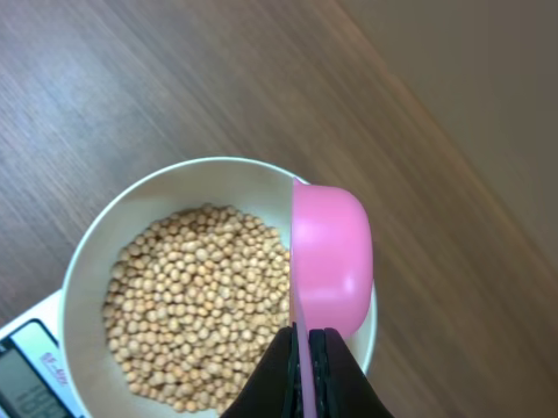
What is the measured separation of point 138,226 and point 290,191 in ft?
0.31

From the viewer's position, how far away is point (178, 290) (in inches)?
9.00

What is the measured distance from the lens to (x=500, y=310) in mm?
383

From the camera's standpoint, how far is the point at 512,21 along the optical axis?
1.058 ft

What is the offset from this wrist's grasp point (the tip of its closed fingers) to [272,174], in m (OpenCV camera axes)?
(-0.011, -0.056, 0.141)

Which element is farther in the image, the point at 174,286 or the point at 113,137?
the point at 113,137

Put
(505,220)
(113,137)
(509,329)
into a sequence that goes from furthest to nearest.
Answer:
1. (505,220)
2. (509,329)
3. (113,137)

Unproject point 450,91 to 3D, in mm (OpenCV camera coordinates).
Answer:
(192, -132, 406)

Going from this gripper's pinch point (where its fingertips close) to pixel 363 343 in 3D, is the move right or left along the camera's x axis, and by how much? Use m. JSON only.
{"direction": "right", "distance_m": 0.043}

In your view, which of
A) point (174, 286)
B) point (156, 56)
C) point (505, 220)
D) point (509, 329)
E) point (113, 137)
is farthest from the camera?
point (505, 220)

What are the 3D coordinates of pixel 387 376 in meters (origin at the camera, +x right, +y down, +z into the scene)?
(0.096, 0.147, 0.323)

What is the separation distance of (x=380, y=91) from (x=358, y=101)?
37 mm

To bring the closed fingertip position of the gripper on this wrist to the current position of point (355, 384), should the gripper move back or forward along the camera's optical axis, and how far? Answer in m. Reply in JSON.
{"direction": "back", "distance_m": 0.031}

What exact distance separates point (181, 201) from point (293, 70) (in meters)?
0.22

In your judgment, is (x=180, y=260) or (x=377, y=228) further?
(x=377, y=228)

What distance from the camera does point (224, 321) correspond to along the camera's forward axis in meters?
0.23

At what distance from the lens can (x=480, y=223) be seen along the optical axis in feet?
1.35

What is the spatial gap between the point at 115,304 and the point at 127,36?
0.24 metres

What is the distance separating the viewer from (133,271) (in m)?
0.23

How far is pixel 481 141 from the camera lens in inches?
16.16

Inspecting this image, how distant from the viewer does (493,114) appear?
38.3 cm

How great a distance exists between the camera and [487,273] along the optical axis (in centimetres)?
39.2

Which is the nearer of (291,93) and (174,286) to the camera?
(174,286)

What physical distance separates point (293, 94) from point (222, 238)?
198 mm

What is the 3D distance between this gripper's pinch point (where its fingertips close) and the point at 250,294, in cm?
15.3

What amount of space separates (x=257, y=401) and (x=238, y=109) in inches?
12.83

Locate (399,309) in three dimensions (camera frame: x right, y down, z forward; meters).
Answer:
(0.113, 0.095, 0.346)
